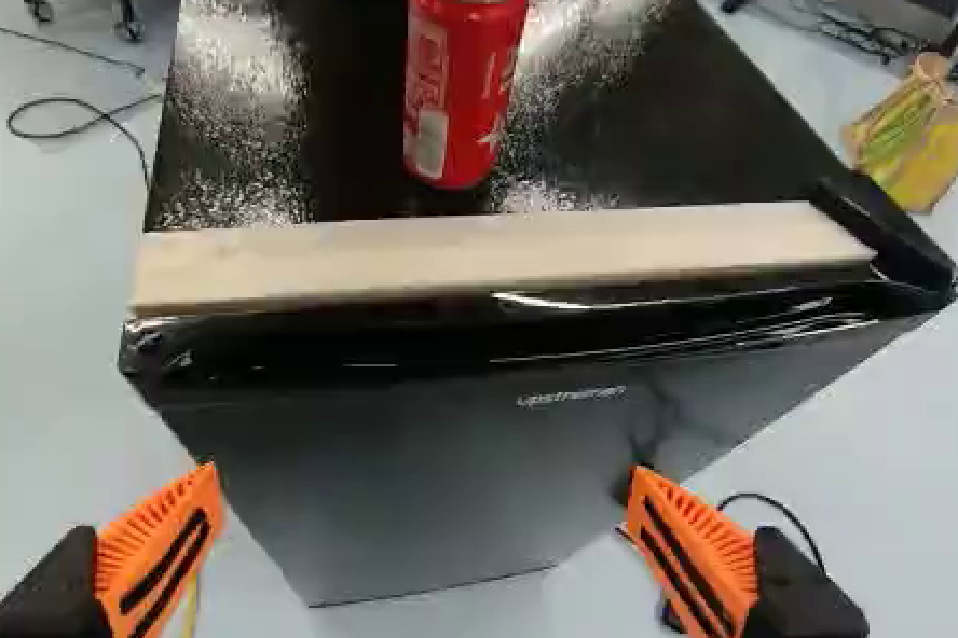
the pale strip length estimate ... 425 millimetres
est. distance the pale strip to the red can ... 95 millimetres
